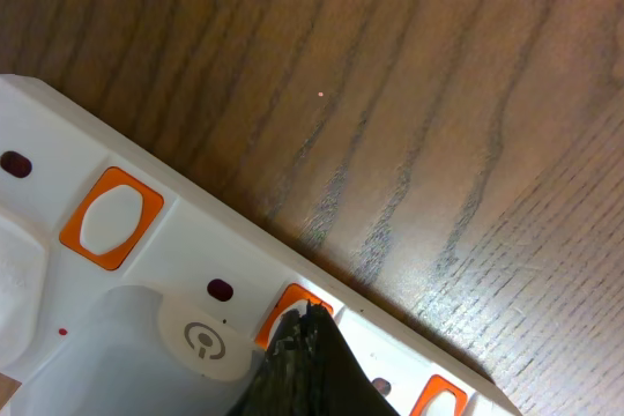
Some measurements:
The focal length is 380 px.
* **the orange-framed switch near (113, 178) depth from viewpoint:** 0.09 meters
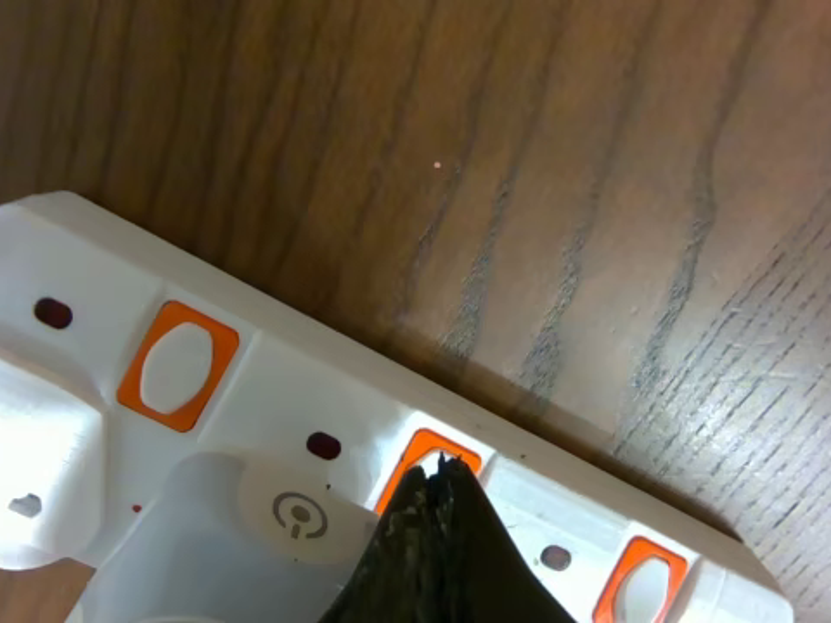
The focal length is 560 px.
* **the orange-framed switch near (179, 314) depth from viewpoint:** 0.11 meters
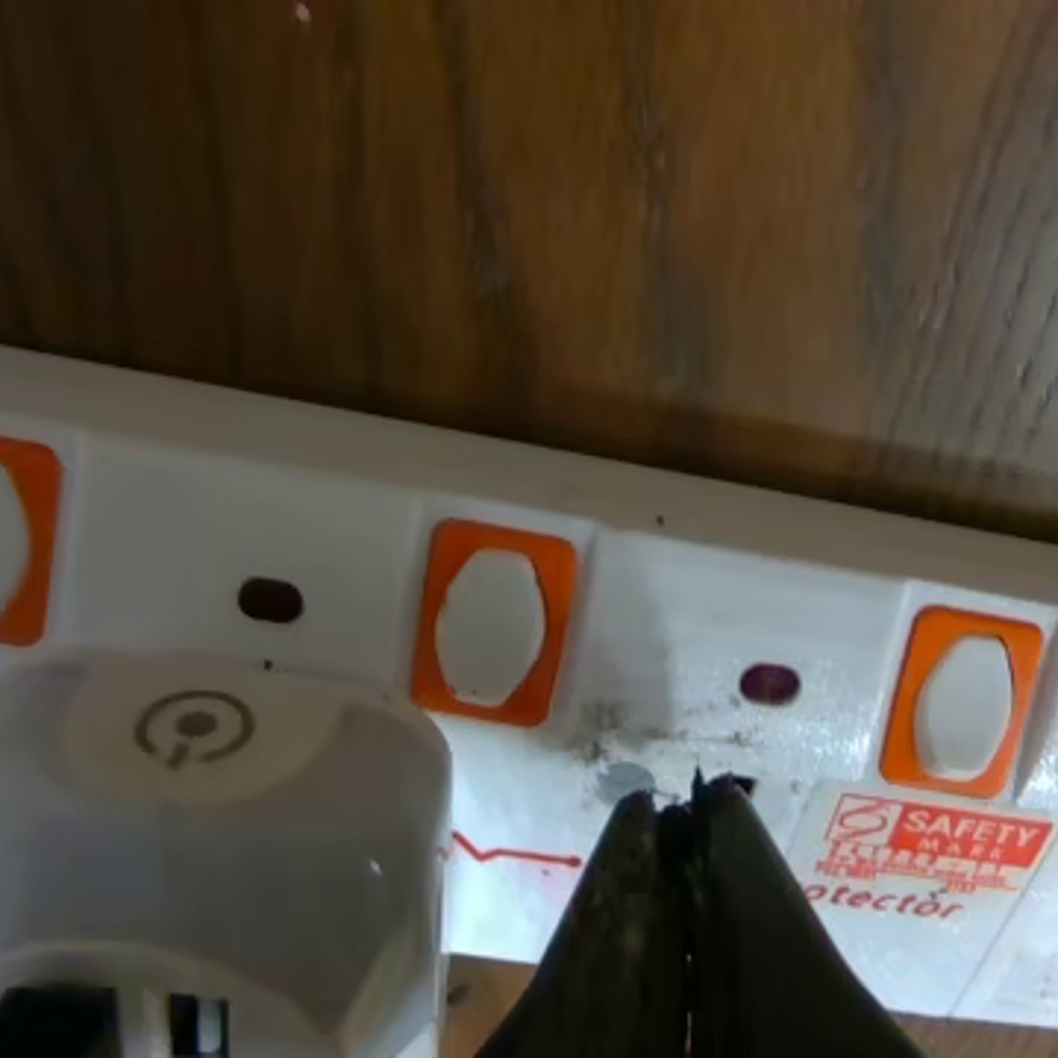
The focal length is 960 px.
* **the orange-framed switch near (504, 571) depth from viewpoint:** 0.11 meters
